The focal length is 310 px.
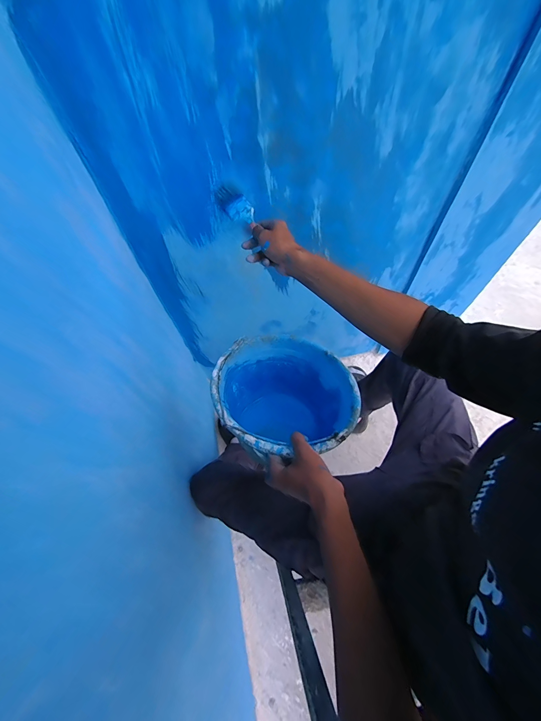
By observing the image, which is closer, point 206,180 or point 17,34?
point 17,34

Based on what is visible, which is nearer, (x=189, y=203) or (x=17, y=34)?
(x=17, y=34)

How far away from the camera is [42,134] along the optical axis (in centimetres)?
39.7

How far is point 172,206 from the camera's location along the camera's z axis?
595mm

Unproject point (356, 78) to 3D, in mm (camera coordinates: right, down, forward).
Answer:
(132, -431, 479)

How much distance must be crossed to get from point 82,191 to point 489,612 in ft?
2.197

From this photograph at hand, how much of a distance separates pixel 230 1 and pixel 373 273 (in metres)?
0.636

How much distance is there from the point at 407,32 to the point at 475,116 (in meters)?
0.208

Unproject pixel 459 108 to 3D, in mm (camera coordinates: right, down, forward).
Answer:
(328, -439, 545)

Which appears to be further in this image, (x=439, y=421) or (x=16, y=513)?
(x=439, y=421)

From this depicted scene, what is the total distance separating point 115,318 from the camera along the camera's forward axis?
49.4cm

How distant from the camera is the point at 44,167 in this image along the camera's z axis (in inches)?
15.19

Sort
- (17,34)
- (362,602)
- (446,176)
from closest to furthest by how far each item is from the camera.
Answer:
(362,602), (17,34), (446,176)

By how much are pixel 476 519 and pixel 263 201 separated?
0.601 m

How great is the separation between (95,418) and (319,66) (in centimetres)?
57.7

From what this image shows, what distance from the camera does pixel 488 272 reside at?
3.199 ft

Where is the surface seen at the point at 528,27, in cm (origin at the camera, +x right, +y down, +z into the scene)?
(37.6, -48.6, 45.7)

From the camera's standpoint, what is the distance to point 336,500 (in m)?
0.389

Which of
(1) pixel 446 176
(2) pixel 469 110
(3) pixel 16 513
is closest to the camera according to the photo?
(3) pixel 16 513

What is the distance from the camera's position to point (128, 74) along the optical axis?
16.81 inches

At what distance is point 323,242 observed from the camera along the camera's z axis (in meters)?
0.747

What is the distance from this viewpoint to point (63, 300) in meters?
0.358

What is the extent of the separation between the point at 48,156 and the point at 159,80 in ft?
0.612
